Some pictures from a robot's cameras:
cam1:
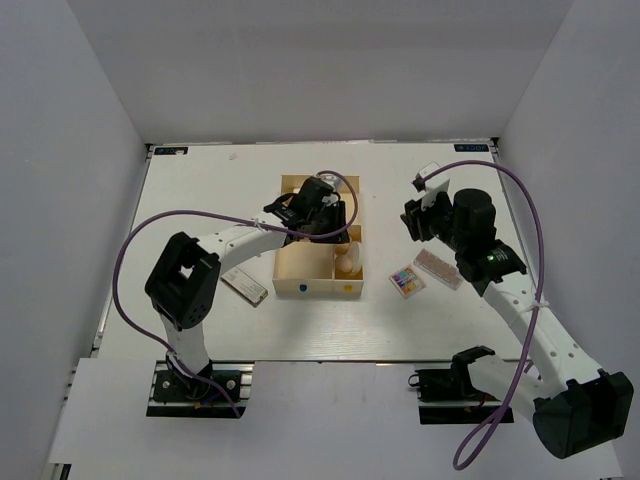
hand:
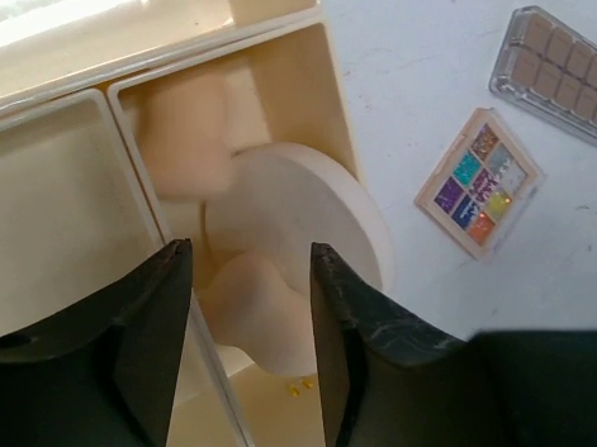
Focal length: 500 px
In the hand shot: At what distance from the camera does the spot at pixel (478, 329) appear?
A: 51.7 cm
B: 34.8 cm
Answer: B: 34.8 cm
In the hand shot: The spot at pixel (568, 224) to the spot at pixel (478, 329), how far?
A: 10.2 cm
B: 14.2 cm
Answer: A: 10.2 cm
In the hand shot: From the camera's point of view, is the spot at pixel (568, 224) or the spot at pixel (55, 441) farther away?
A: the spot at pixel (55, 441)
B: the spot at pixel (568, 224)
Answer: B: the spot at pixel (568, 224)
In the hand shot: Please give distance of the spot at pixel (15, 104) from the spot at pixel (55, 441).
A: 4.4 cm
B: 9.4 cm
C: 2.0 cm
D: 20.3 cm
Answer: B: 9.4 cm
